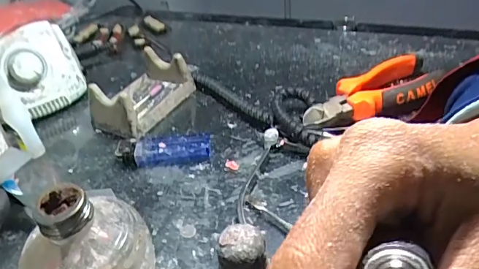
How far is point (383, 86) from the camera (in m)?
0.38
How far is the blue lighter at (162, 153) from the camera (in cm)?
37.1
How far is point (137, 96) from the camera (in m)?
0.41
